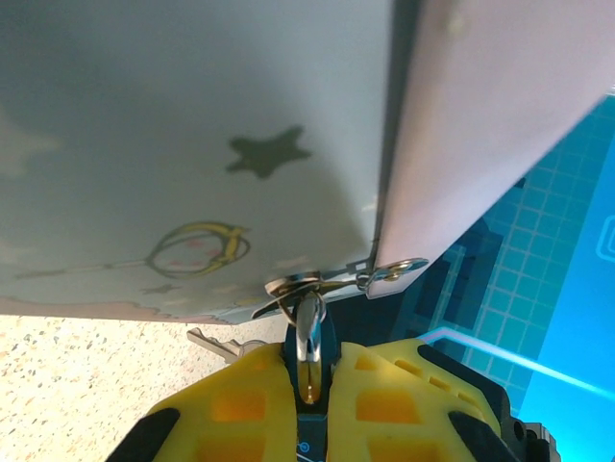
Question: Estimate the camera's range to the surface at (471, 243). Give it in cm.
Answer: 66.6 cm

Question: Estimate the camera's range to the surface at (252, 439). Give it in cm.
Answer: 5.7 cm

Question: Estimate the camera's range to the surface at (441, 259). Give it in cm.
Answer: 67.3 cm

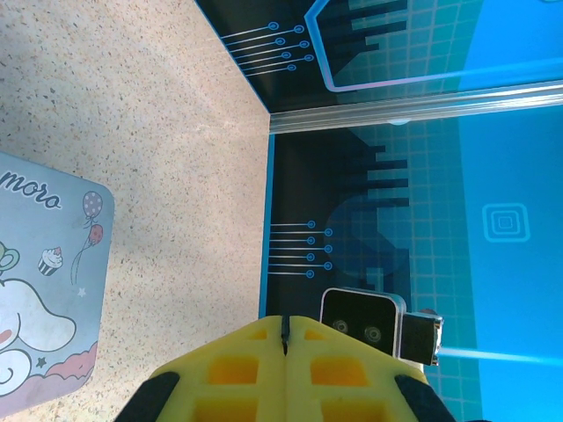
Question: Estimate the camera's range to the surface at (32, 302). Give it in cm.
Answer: 18.0 cm

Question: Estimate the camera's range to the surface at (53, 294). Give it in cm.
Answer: 19.1 cm

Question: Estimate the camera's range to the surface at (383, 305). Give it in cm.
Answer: 18.3 cm

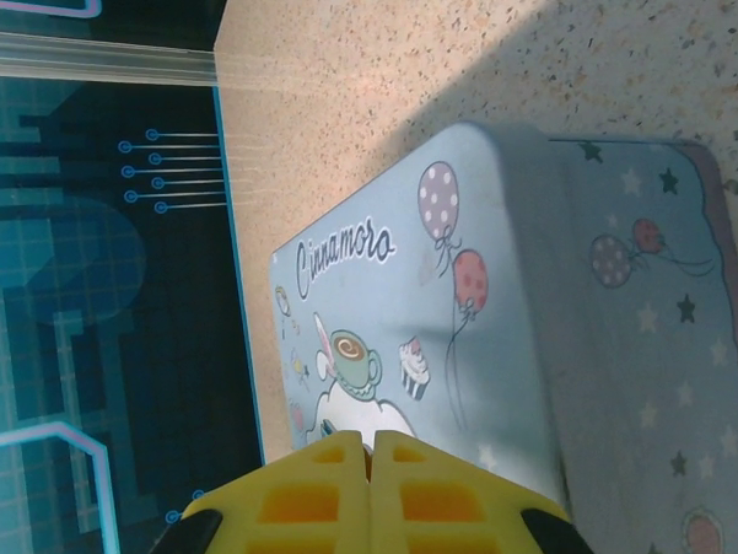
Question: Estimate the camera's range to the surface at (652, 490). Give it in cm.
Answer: 9.5 cm

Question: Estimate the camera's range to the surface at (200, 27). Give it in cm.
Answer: 65.8 cm

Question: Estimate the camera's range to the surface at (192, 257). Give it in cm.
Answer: 72.1 cm

